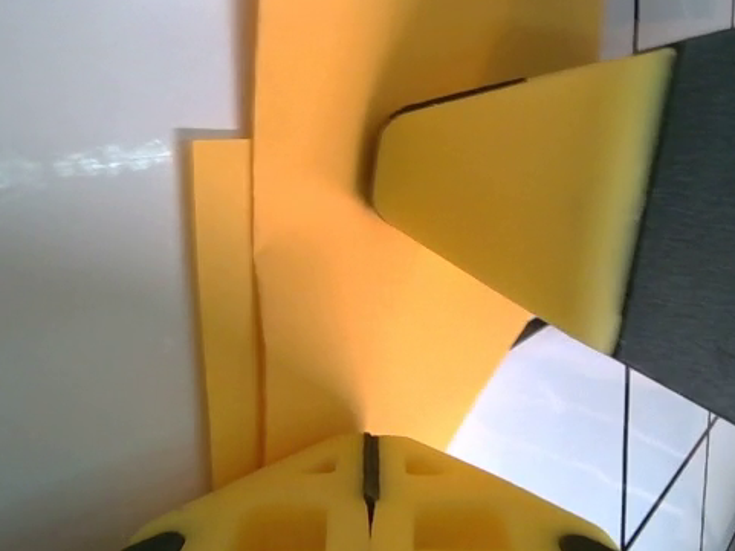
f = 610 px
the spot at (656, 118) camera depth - 6.5 cm.
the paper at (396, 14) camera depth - 9.1 cm.
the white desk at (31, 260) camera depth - 6.0 cm.
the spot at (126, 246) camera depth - 6.7 cm.
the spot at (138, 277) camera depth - 6.9 cm.
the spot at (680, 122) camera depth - 6.5 cm.
